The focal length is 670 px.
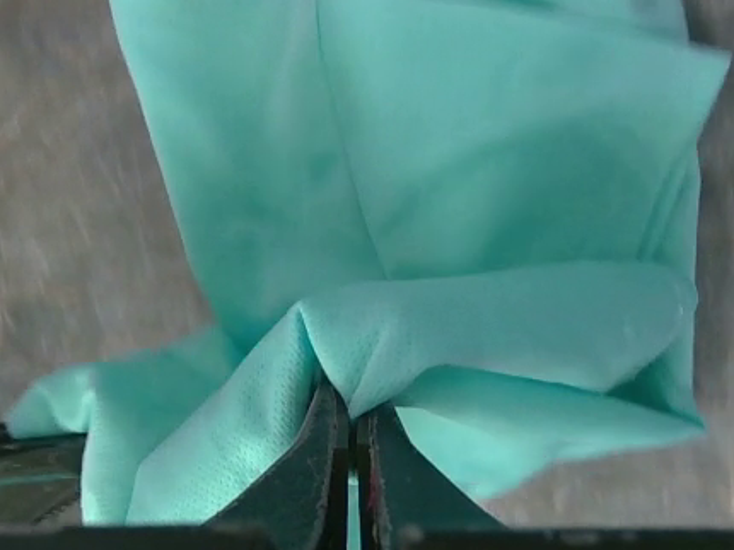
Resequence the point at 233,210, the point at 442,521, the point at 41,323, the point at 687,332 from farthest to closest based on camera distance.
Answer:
the point at 41,323
the point at 233,210
the point at 687,332
the point at 442,521

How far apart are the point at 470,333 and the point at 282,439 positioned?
5.0 cm

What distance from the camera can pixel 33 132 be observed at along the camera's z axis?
1.174ft

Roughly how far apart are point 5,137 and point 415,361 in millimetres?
325

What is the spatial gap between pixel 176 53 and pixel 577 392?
0.199 meters

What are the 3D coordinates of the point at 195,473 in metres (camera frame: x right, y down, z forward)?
(-0.040, 0.047, 0.153)

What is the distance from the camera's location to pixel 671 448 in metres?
0.256

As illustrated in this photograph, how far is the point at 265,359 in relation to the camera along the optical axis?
0.478 ft

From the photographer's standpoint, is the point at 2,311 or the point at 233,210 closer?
the point at 233,210

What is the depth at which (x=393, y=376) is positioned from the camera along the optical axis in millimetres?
132

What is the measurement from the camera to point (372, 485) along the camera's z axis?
0.090 metres

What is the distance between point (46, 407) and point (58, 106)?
0.687 ft

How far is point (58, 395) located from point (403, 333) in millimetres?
110

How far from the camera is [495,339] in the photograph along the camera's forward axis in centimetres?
16.4

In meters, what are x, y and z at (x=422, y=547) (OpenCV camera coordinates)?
(0.003, 0.014, 0.035)

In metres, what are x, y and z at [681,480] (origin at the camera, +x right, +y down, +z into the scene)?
(0.124, 0.081, 0.258)

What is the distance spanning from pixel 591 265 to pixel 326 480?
0.144 metres

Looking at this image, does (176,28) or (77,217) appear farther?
(77,217)

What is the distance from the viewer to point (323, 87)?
0.256m

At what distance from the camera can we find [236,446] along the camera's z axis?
5.76 inches

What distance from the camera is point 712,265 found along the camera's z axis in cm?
23.1

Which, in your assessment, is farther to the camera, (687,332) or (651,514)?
(651,514)

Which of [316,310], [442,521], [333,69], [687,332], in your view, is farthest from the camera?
[333,69]
